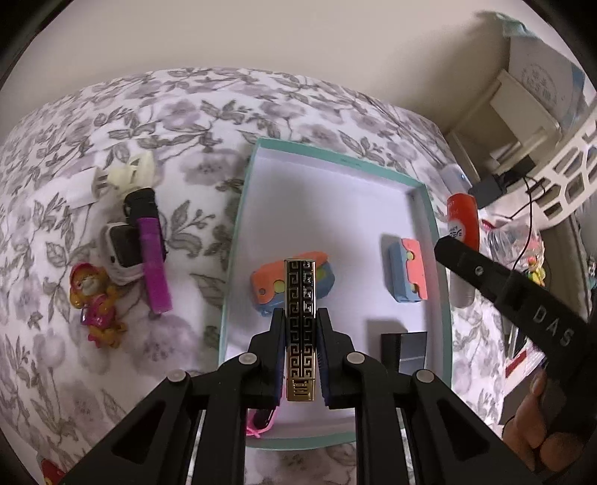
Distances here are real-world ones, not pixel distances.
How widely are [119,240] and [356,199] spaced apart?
250 millimetres

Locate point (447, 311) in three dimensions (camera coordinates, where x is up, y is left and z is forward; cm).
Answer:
(-6.2, -16.8, 21.2)

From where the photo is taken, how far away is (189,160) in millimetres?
230

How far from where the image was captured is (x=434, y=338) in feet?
0.723

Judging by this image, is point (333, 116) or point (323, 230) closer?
point (323, 230)

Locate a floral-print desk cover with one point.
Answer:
(56, 373)

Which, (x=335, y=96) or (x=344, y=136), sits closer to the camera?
(x=344, y=136)

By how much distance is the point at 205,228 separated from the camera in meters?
0.208

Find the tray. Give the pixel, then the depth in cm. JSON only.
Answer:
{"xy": [239, 223], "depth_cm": 19.1}

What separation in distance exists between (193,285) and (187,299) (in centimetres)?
1.3

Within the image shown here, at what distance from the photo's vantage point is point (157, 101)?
25.7cm

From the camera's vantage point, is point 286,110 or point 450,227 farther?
point 286,110

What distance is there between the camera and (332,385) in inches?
2.68

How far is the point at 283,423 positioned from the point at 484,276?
0.613 feet

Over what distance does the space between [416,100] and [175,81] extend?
532 mm

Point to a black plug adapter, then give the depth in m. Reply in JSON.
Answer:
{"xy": [405, 351], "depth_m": 0.179}

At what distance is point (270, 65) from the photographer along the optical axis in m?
0.339

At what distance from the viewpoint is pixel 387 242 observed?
0.252m

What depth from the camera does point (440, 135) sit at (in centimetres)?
42.9

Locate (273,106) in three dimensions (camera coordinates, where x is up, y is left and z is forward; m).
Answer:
(0.232, 0.037, 0.298)

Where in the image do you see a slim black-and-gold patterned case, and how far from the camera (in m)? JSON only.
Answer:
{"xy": [300, 318], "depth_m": 0.112}
